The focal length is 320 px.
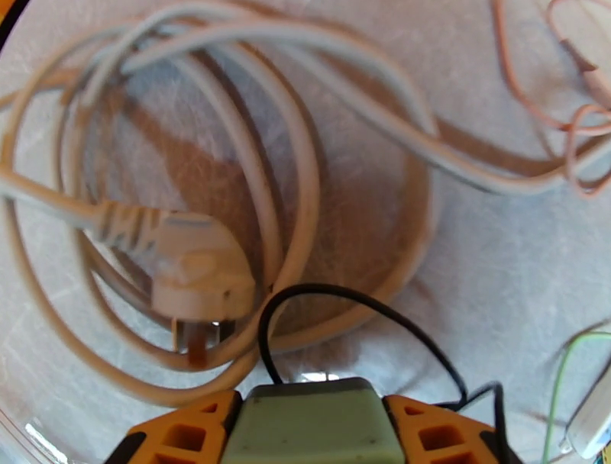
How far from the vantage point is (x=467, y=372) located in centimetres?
11.5

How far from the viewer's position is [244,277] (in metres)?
0.09

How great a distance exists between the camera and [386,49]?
94 millimetres

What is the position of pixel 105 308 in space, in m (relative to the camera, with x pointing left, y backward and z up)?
(0.067, -0.089, -0.021)

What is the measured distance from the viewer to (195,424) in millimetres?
68

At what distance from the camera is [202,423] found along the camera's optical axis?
2.72 inches

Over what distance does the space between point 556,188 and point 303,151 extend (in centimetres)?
10.7

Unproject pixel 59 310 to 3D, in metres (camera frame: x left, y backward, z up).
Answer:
(0.115, -0.110, -0.030)

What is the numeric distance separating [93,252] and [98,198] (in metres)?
0.02

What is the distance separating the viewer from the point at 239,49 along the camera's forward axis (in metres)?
0.09

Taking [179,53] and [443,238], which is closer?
[179,53]

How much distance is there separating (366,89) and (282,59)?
3.0 cm

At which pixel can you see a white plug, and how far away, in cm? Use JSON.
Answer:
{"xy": [198, 275], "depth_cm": 8.0}

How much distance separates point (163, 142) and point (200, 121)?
1.5 cm

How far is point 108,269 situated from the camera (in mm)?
95

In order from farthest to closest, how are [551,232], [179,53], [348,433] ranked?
[551,232] > [179,53] > [348,433]

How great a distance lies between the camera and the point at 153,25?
0.250 ft

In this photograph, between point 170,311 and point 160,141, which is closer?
point 170,311
